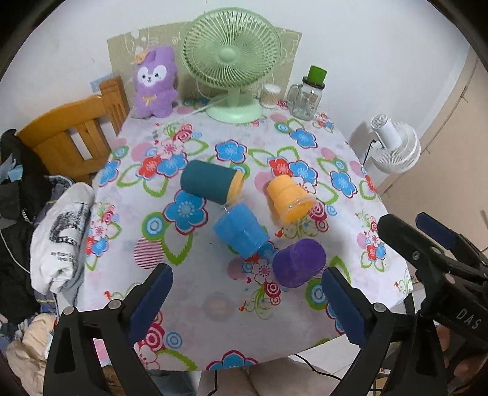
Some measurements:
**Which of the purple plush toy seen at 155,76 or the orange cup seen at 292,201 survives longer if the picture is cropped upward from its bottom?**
the purple plush toy

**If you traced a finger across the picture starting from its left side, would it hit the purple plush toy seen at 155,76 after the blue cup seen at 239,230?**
no

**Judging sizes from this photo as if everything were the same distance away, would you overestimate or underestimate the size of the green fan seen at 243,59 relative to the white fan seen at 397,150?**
overestimate

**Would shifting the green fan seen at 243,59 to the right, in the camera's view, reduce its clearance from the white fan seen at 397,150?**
yes

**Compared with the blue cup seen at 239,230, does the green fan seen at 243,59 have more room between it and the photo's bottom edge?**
yes

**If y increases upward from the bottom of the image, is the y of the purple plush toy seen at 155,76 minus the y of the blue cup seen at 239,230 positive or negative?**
positive

